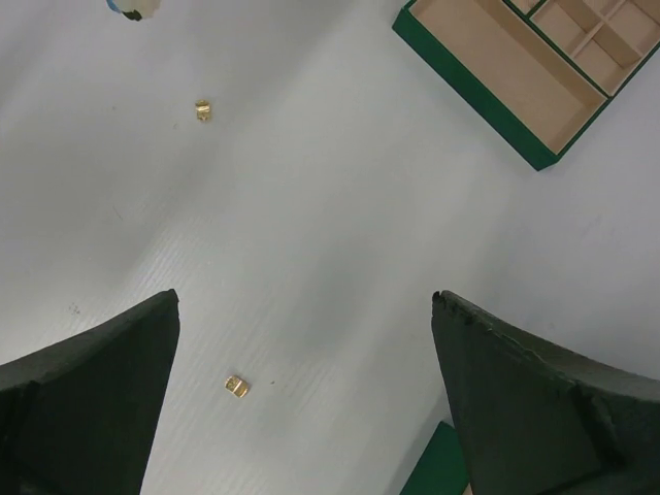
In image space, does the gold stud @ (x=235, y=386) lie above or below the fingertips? In the image, the gold stud @ (x=235, y=386) is below the fingertips.
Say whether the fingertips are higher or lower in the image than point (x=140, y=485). In the image, the fingertips appear higher than point (x=140, y=485).
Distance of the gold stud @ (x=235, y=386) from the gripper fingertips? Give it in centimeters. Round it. The gap is 16 centimeters.
